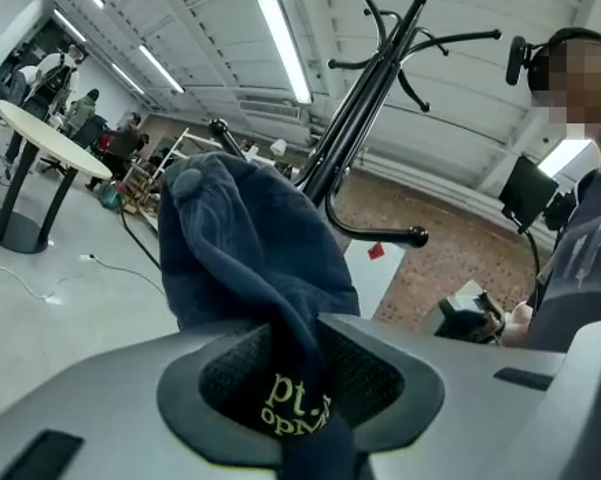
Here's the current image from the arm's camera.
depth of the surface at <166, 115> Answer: 414.4 centimeters
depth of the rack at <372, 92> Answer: 23.9 centimeters
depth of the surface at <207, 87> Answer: 291.6 centimeters
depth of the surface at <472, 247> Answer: 213.7 centimeters
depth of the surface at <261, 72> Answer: 221.9 centimeters
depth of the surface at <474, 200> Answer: 200.4 centimeters
